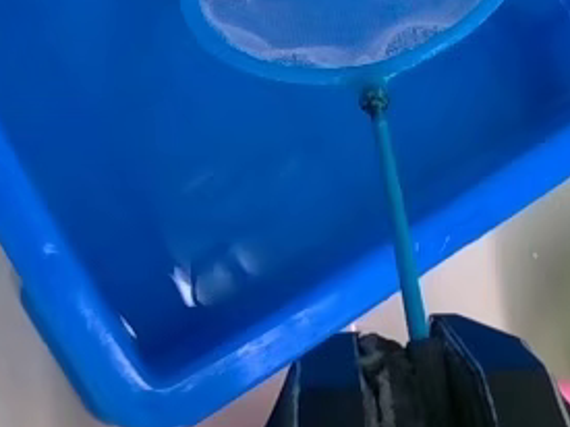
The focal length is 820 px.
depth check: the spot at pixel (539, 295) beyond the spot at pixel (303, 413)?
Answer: yes
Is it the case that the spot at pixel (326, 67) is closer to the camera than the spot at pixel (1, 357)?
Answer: yes
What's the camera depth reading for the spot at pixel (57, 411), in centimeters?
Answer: around 21.5 centimeters
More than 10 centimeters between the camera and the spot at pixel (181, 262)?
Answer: yes
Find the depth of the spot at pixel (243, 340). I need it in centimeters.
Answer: around 16.4 centimeters
